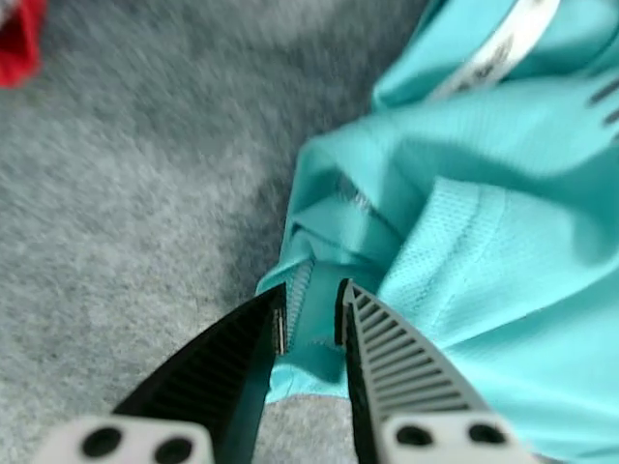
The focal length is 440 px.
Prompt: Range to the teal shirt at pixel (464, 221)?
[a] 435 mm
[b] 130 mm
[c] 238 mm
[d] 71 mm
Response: [b]

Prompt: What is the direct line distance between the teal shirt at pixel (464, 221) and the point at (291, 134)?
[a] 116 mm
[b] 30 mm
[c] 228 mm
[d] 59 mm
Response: [d]

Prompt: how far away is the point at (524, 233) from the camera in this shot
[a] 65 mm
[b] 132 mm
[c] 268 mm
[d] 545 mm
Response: [b]

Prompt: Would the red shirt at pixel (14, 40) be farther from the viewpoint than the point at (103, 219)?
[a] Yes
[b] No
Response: [b]

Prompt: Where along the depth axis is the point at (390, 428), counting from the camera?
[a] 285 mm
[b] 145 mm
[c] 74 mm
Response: [c]

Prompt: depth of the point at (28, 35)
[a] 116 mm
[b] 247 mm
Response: [a]

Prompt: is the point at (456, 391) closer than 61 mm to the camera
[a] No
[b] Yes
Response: [a]

